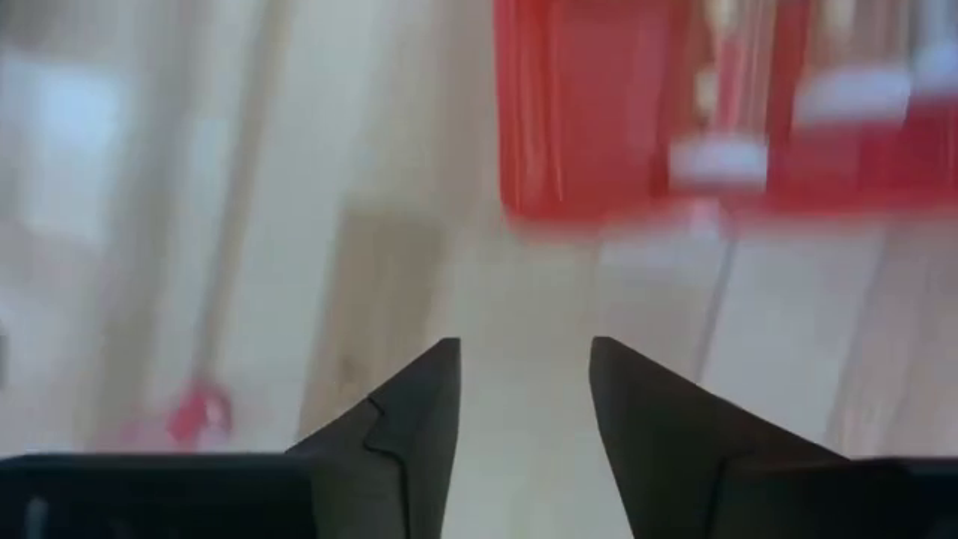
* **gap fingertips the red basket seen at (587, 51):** 4.3 inches
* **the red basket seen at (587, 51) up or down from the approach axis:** up
